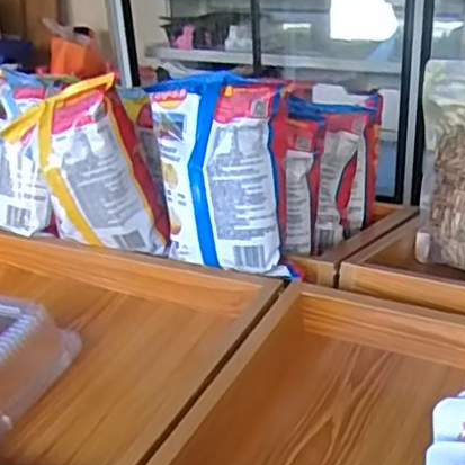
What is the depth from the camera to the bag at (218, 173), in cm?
68.7
